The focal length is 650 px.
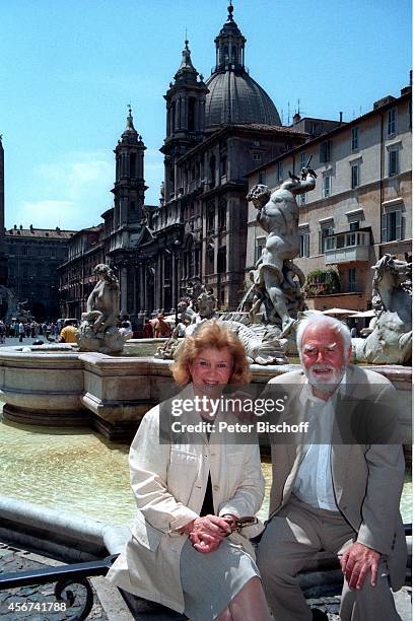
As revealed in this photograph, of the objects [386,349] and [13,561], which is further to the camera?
[386,349]

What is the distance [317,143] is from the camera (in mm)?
40188

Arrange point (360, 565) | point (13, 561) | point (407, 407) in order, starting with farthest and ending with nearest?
1. point (407, 407)
2. point (13, 561)
3. point (360, 565)

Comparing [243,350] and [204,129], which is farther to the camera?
[204,129]

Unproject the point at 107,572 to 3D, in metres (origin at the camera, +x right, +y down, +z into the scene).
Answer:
(-0.44, 1.17, 2.89)

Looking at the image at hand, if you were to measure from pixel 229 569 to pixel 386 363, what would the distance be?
4927 mm

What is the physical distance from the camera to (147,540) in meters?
2.77

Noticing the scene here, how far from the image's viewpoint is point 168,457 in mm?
2863

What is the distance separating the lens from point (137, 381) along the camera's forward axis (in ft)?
21.9

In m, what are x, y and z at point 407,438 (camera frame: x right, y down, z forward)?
(1.61, 1.03, 5.23)

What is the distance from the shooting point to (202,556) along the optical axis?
8.67 feet

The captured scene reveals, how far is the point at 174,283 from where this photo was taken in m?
64.0

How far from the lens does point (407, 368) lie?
17.7ft

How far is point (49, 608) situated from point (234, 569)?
1.16 meters

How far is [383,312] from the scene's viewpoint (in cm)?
743

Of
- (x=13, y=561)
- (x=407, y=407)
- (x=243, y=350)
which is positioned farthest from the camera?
(x=407, y=407)

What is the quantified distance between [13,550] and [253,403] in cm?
198

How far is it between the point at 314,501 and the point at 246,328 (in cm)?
501

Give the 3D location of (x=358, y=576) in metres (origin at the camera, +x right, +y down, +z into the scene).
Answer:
(0.61, 1.07, 2.62)

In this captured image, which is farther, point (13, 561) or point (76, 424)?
point (76, 424)

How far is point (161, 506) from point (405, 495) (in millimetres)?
2909

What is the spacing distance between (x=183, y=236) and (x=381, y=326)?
56.1 meters

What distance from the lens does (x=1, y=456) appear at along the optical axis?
6.20 m
